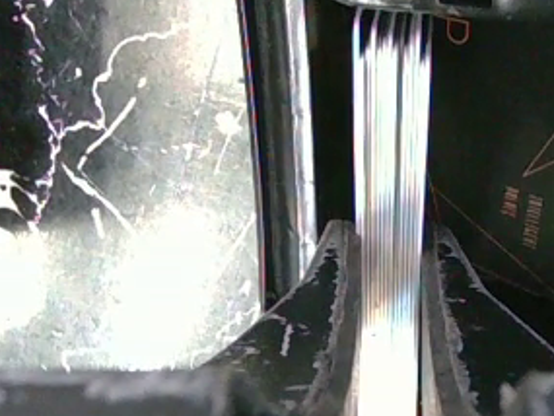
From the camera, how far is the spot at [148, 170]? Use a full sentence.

The depth at the spot at [148, 170] is 23.5 cm.

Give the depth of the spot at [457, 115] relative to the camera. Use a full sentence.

Along the camera's viewing axis, the spot at [457, 115] is 17.1 cm out.

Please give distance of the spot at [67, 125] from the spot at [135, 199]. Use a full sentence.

The estimated distance from the spot at [135, 199] to the spot at [67, 125] is 2.9 cm.

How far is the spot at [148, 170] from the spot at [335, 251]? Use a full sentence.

The straight-line distance between the spot at [148, 170] and the spot at [335, 251] is 12.1 cm.

